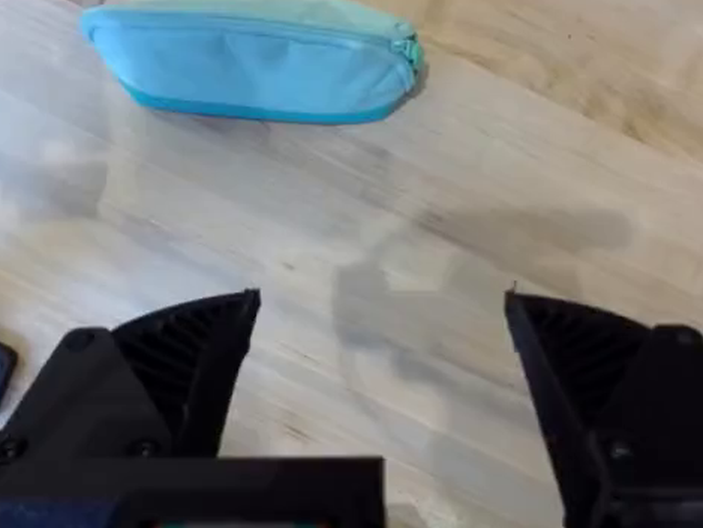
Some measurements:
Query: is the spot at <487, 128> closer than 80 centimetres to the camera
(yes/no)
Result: Yes
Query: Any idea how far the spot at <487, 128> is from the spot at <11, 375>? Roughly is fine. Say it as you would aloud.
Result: Forty-six centimetres
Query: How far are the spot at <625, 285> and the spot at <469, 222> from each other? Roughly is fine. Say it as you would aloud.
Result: Thirteen centimetres
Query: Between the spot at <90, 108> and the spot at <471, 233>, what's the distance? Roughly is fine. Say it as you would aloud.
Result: Thirty-three centimetres
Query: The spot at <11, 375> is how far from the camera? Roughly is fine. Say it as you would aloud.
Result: Forty-nine centimetres
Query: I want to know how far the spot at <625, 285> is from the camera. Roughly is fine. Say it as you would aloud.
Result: Forty-three centimetres
